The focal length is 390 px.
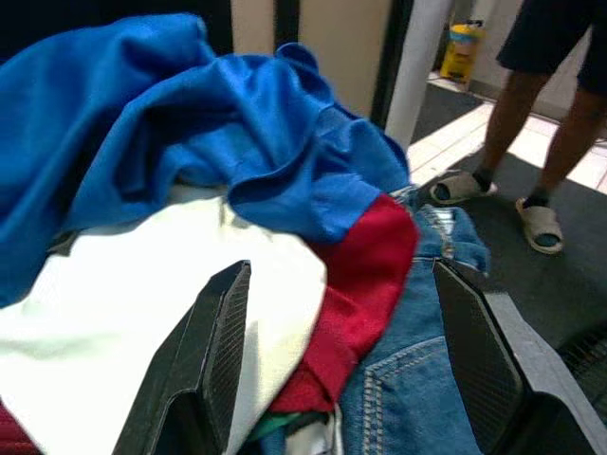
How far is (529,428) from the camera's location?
0.067 m

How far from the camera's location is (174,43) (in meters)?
0.175

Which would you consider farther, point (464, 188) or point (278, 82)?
point (464, 188)

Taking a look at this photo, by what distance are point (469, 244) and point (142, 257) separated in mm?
228

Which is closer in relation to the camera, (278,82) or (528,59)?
(278,82)

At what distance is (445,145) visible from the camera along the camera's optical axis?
1.495m

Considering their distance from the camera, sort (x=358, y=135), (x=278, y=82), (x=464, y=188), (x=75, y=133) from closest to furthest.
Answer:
(x=75, y=133) → (x=278, y=82) → (x=358, y=135) → (x=464, y=188)

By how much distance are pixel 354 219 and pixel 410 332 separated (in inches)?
2.90

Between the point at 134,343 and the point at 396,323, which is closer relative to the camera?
the point at 134,343

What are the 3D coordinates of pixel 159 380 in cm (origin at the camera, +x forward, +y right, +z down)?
(6.8, -2.6, 2.8)

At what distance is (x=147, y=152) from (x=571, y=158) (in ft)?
4.020

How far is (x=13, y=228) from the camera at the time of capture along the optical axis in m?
0.143

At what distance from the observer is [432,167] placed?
137.6 centimetres

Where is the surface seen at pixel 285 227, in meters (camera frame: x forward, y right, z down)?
(0.173, -0.008, 0.002)

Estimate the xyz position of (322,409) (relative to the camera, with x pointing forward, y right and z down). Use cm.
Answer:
(17.4, 0.9, 8.7)

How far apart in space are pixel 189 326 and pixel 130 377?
8.2 centimetres

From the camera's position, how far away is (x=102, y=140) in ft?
0.488

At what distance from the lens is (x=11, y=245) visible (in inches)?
5.71

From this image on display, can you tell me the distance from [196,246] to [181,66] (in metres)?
0.085

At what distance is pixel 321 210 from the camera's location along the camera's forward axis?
18.7 centimetres

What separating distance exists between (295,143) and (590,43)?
3.441ft

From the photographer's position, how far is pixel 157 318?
149 millimetres

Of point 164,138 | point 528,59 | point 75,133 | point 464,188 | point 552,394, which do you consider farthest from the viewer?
point 464,188
